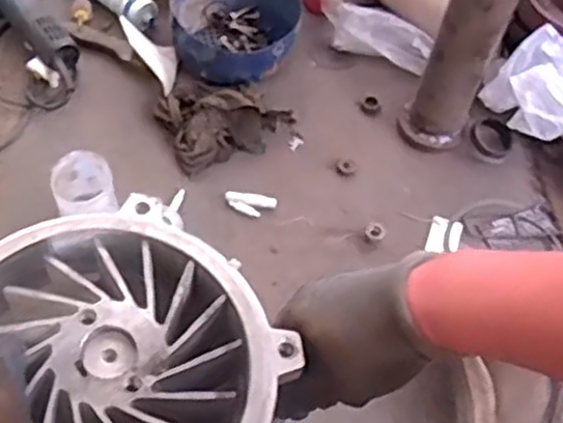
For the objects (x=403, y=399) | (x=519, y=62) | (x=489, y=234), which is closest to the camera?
(x=403, y=399)

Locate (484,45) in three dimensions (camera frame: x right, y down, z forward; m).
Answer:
(0.245, -0.201, 0.943)

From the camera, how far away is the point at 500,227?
1058mm

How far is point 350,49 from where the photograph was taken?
1.190m

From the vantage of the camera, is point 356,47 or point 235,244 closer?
point 235,244

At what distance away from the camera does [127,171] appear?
101.9 cm

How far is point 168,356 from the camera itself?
39.4 cm

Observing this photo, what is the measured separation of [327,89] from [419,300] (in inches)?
30.23

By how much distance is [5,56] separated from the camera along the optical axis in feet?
3.777

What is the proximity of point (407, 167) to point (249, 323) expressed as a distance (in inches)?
28.35

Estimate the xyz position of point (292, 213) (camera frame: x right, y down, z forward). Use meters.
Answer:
(0.015, 0.002, 1.034)

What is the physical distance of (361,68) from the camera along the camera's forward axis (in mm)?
1191

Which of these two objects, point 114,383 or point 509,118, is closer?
point 114,383

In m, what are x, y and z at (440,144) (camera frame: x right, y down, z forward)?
(0.227, -0.095, 1.106)

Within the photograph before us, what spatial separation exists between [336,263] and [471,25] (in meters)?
0.337

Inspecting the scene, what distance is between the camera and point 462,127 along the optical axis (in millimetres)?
1119

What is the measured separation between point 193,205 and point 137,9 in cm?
35.9

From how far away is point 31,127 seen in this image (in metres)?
1.055

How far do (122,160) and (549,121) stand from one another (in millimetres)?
599

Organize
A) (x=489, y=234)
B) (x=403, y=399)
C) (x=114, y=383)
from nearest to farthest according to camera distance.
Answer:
1. (x=114, y=383)
2. (x=403, y=399)
3. (x=489, y=234)

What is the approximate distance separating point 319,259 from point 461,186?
243 millimetres

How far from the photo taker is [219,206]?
1022 mm

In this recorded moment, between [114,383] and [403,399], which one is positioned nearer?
[114,383]
